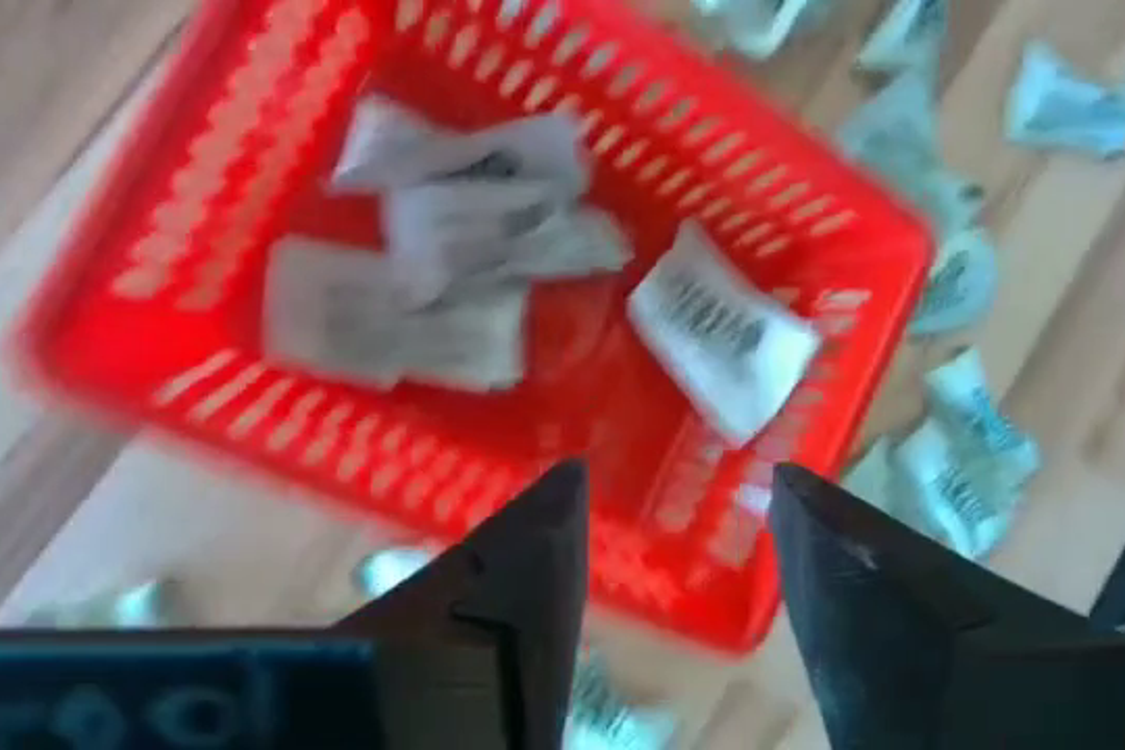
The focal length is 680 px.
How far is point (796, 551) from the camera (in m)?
0.09
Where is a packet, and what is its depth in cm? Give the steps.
Pixel: (732, 344)
Edges: (648, 276), (786, 397)
Size in pixels = √((786 - 648)² + (397 - 276)²) = 184 px
Physical size ≈ 5.3 cm
Distance from the camera = focal length × physical size / size in pixels = 680 × 5.3 / 184 = 19.6 cm
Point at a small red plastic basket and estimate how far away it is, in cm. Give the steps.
Pixel: (144, 342)
Edges: (144, 118), (866, 406)
Size in pixels = √((866 - 144)² + (406 - 118)²) = 777 px
Physical size ≈ 15.9 cm
Distance from the camera = focal length × physical size / size in pixels = 680 × 15.9 / 777 = 13.9 cm
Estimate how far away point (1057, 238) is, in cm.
25.2
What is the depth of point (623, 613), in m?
0.15
